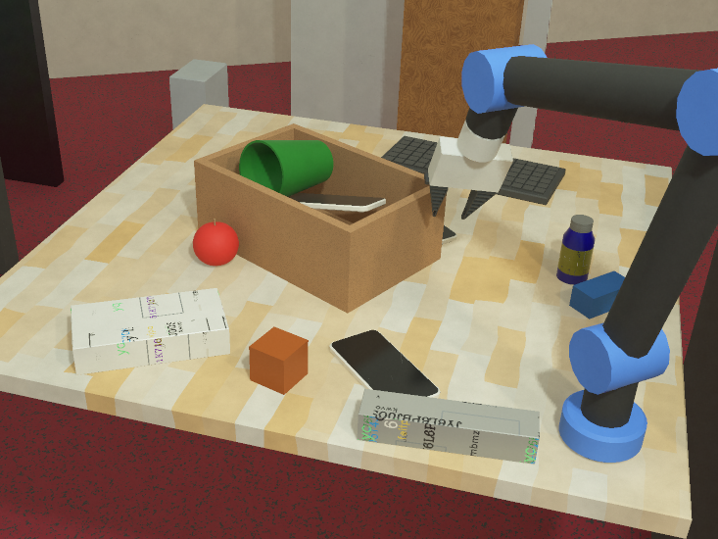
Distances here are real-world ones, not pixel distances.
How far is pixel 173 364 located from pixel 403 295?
0.327 m

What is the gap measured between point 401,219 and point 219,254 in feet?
0.835

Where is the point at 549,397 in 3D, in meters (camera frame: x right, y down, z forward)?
(0.220, 0.148, 1.063)

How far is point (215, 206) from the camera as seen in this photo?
1.309 m

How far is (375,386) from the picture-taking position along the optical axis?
1056 mm

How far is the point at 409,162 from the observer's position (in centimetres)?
157.3

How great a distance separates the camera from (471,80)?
3.379ft

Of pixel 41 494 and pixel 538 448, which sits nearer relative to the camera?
pixel 538 448

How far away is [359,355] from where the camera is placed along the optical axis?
1.106 meters

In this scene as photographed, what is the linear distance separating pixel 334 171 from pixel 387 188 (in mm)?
105

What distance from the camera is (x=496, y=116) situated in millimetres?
1044

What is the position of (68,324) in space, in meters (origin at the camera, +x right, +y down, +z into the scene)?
(-0.366, 0.070, 1.153)

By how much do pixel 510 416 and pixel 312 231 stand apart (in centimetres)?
36.8

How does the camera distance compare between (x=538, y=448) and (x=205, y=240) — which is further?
(x=205, y=240)

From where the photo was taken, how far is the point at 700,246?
32.12 inches

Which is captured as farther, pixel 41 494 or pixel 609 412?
pixel 41 494

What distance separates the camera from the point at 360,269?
1.184 metres
